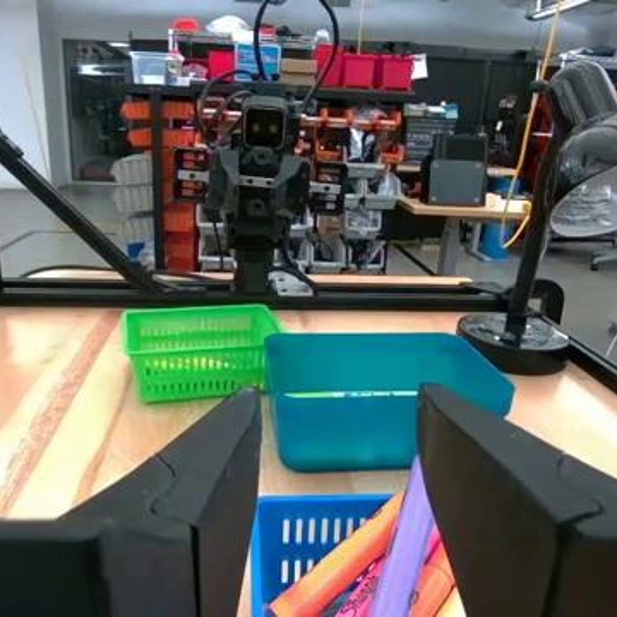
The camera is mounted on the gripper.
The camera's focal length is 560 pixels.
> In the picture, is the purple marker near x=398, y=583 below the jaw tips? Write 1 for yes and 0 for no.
1.
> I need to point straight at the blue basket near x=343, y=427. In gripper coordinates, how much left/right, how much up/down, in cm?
The sideways and vertical offset from the gripper's axis to the blue basket near x=343, y=427 is 3.5 centimeters right and 16.5 centimeters down.
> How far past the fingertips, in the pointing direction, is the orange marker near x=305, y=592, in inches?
3.9 inches along the approach axis.
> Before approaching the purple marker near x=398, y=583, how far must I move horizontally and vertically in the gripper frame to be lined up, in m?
The sideways and vertical offset from the gripper's axis to the purple marker near x=398, y=583 is 0.043 meters right and 0.150 meters down.
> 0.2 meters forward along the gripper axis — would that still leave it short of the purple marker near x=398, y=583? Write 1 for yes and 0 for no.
0
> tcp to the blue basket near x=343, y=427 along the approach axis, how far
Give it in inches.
The blue basket near x=343, y=427 is 9.9 inches ahead.
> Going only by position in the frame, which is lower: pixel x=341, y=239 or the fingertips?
The fingertips are lower in the frame.
